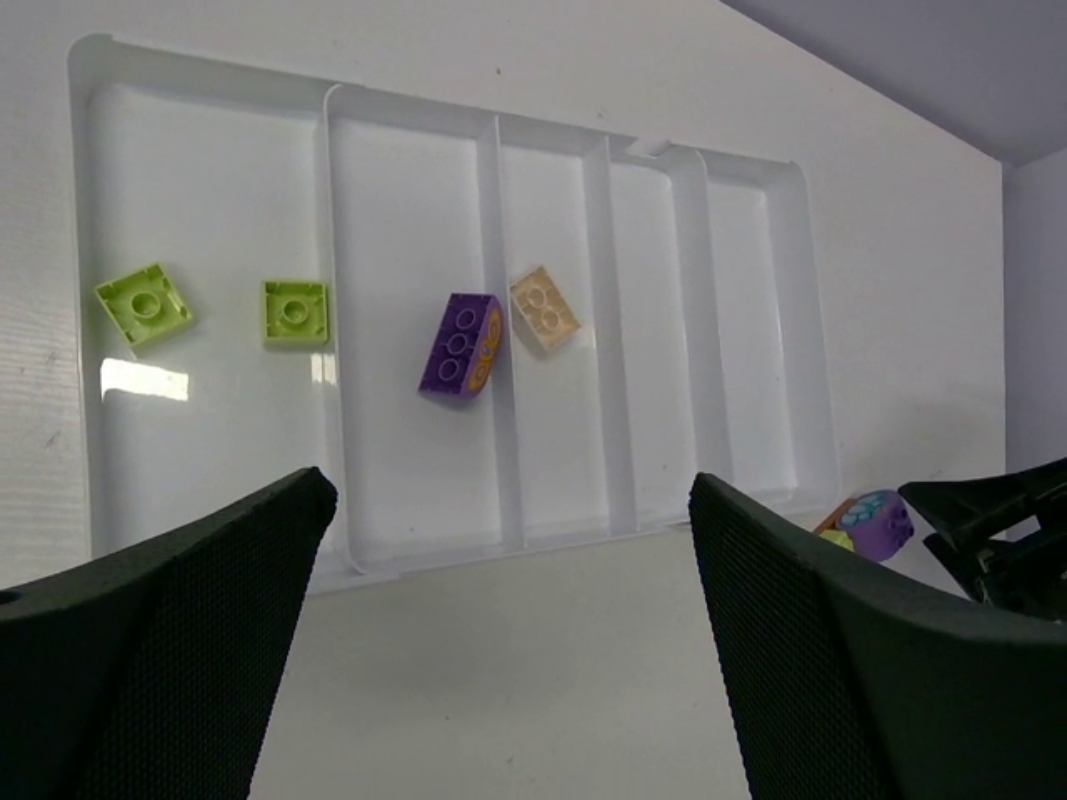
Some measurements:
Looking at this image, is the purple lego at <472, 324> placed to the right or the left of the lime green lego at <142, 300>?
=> right
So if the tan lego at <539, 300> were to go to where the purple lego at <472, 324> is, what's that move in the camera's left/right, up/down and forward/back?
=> left: 39 millimetres, then down: 19 millimetres, then back: 34 millimetres
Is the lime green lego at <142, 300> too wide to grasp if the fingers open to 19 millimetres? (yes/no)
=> yes
